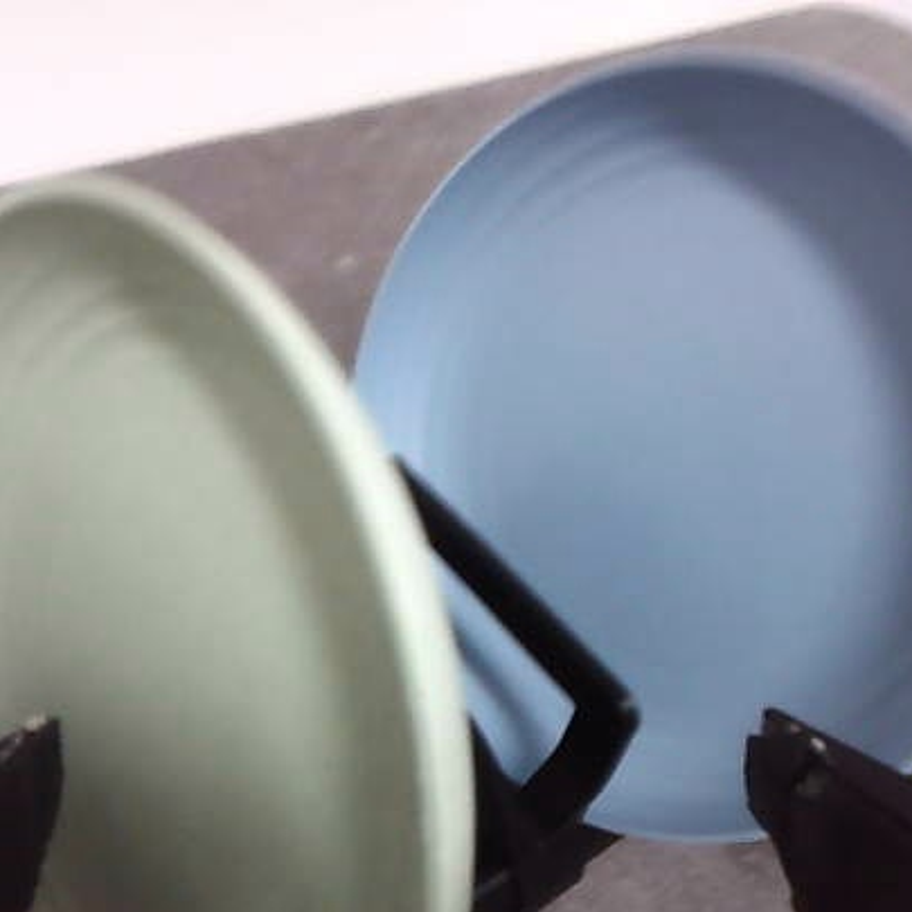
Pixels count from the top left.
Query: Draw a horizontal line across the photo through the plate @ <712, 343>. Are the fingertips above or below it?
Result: below
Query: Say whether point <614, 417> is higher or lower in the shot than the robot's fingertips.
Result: higher
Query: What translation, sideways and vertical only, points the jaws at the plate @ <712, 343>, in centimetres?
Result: 8 to the right and 2 up
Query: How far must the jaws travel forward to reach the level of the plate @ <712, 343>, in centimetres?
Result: 17
